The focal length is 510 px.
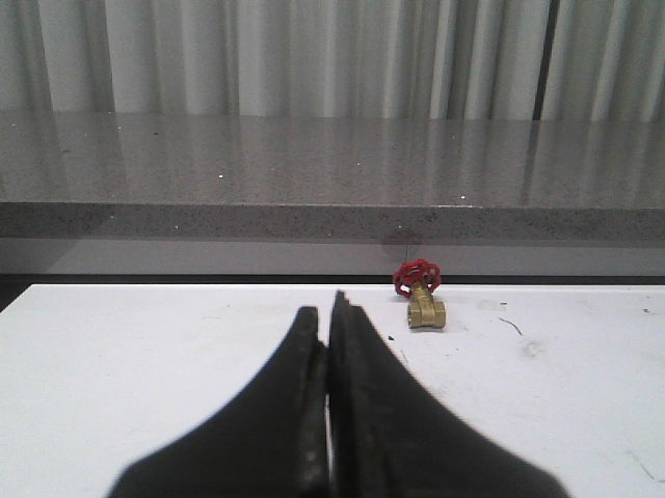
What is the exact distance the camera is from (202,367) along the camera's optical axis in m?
0.432

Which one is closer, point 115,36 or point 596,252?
point 596,252

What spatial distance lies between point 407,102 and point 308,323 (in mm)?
1103

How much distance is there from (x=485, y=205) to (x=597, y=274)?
171mm

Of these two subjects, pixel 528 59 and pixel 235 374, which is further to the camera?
pixel 528 59

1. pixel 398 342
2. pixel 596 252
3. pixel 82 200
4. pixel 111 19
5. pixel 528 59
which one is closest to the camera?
pixel 398 342

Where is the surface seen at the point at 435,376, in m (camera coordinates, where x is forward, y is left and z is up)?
(0.428, -0.086, -0.126)

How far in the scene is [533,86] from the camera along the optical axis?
1132mm

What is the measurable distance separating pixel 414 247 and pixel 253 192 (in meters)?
0.195

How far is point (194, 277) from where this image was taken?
0.587m

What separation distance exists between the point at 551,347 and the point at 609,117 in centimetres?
90.5

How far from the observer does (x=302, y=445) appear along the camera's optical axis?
0.069 metres

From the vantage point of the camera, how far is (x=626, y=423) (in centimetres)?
38.1

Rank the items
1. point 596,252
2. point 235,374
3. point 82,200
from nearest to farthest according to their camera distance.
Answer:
point 235,374, point 82,200, point 596,252

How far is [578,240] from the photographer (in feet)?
1.878

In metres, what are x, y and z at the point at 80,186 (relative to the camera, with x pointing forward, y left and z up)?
(0.596, 0.294, 0.046)

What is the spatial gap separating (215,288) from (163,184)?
14.8 cm

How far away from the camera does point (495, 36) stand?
1.109 meters

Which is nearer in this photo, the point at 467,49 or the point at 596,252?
the point at 596,252

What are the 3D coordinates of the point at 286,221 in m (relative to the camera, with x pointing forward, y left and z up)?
(0.557, 0.052, 0.005)

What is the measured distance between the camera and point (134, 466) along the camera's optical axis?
0.199 feet

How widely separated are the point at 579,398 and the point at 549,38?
36.50 inches

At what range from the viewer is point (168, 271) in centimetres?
58.1
